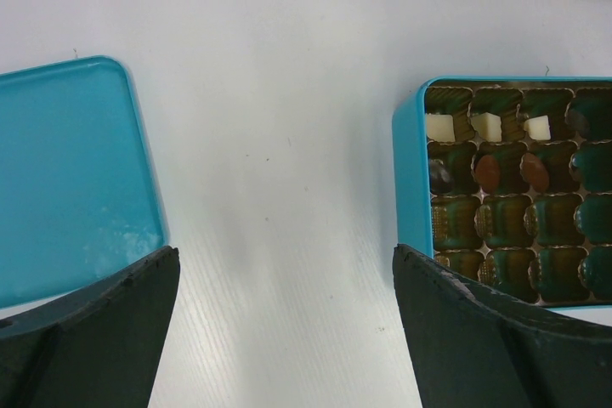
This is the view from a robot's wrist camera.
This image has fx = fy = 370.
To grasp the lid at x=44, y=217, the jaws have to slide left.
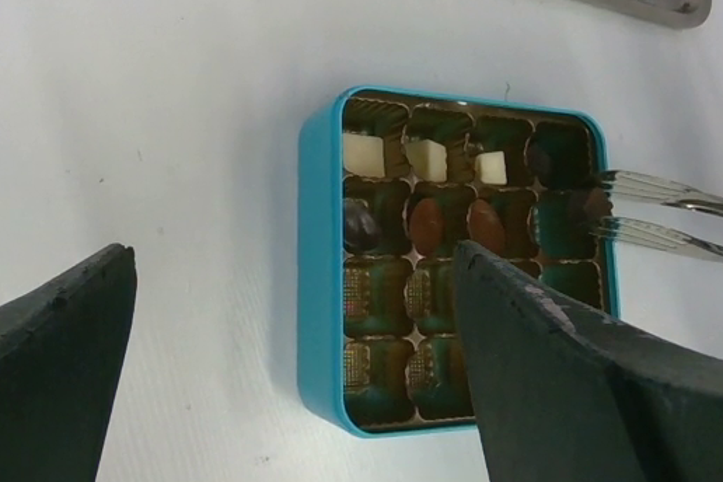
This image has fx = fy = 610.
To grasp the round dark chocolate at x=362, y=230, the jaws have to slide right.
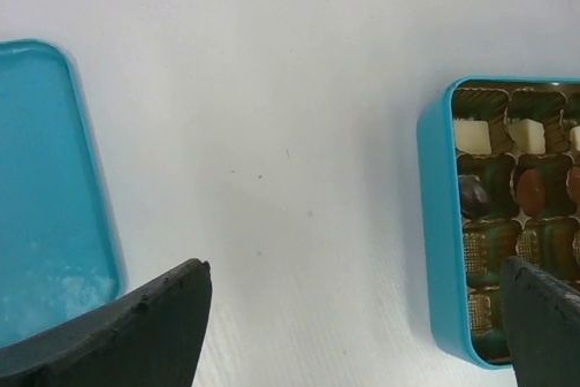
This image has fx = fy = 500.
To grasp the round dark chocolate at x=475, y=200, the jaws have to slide right.
